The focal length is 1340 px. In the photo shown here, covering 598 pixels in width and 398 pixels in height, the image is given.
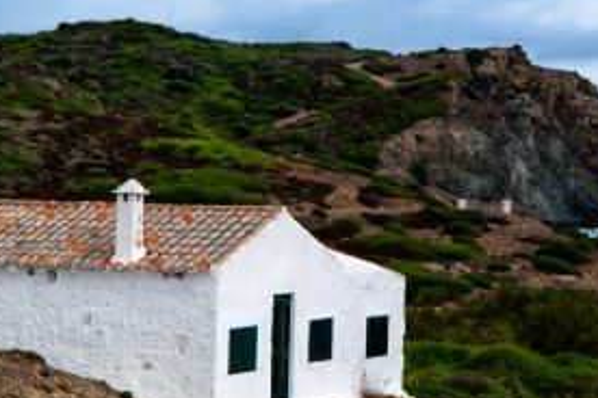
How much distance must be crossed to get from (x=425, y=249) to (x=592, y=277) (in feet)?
26.4

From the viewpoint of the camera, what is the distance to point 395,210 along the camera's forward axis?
222 ft

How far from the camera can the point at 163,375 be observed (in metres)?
25.2

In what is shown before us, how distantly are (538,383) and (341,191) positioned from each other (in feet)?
109

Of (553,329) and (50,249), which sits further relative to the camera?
(553,329)

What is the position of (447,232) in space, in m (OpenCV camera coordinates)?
(7.22, 1.63, 64.80)

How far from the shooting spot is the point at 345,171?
76.3 meters

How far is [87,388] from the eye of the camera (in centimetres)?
2305

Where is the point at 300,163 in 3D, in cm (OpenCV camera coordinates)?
(6, -198, 7412)

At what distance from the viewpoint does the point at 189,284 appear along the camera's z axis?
25064mm

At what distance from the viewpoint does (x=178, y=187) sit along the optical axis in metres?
58.6

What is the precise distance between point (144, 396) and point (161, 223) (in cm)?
406

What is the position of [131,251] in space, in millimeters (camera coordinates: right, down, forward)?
(-3268, 1035, 26064)

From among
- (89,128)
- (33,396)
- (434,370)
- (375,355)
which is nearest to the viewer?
(33,396)

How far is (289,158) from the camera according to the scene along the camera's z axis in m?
75.9

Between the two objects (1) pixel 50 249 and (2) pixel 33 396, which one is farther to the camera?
(1) pixel 50 249

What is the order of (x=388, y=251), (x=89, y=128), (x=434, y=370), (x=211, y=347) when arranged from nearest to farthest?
(x=211, y=347) → (x=434, y=370) → (x=388, y=251) → (x=89, y=128)

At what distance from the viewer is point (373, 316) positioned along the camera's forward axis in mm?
29388

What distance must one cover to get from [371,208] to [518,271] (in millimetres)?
10411

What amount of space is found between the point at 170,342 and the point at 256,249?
2.47 meters

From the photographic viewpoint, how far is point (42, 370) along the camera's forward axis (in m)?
23.3

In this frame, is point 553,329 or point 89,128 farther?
point 89,128

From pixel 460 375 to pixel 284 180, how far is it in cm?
3366
